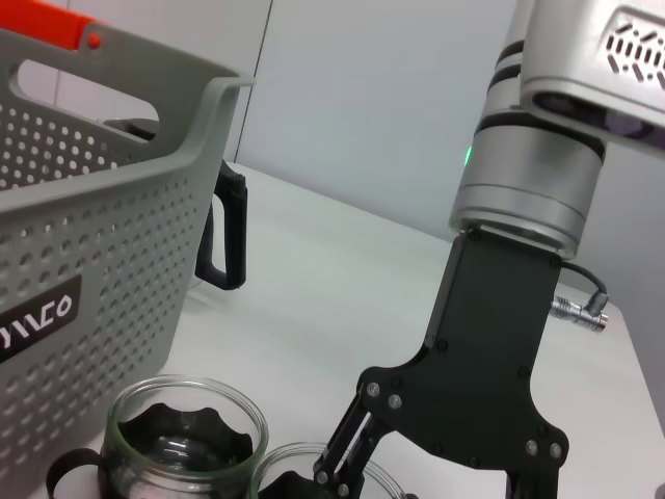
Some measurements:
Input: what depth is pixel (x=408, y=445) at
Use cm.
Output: 40.9 centimeters
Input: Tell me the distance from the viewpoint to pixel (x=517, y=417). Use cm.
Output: 24.7 centimeters
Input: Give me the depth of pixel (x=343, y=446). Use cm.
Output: 25.9 centimeters
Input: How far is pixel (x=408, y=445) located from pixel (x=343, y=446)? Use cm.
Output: 16.3 centimeters
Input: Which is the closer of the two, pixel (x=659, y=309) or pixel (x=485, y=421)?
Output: pixel (x=485, y=421)
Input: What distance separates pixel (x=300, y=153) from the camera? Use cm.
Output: 92.0 centimeters
